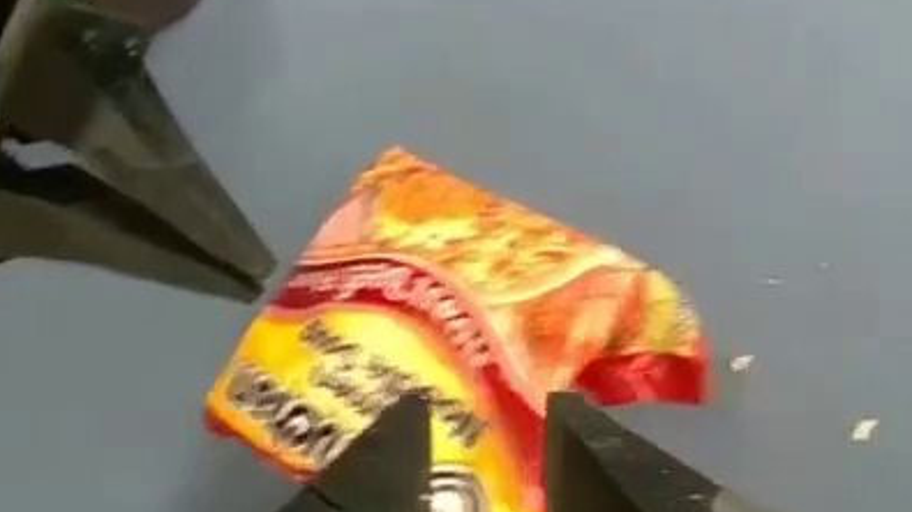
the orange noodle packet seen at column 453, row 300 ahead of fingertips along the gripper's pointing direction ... 0.079 m.
